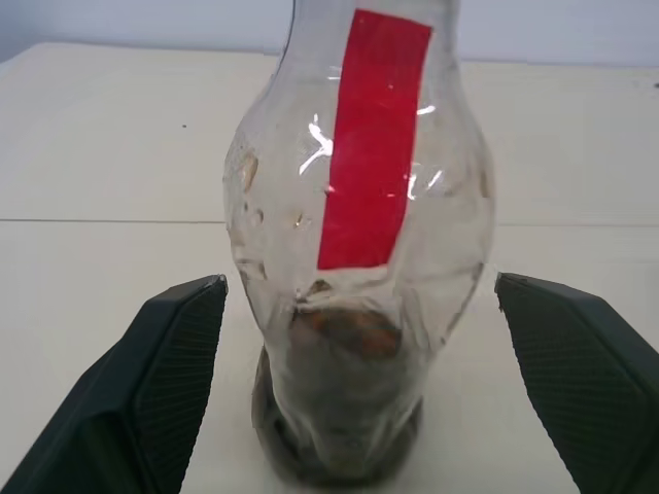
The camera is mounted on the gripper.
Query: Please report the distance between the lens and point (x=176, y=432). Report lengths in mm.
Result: It's 70 millimeters away.
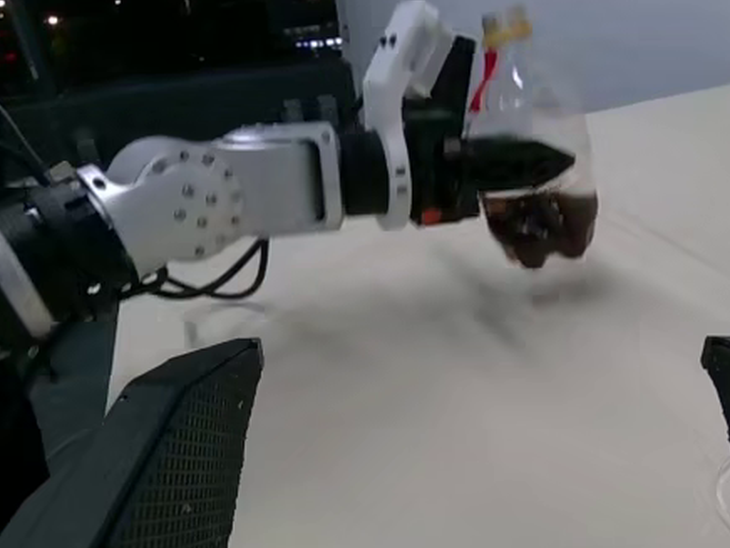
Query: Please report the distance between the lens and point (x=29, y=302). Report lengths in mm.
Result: It's 311 millimeters away.
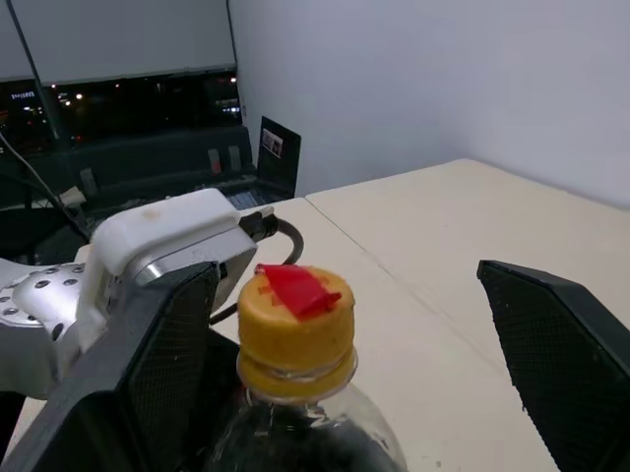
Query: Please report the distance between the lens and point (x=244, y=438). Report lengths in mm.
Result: It's 100 millimeters away.
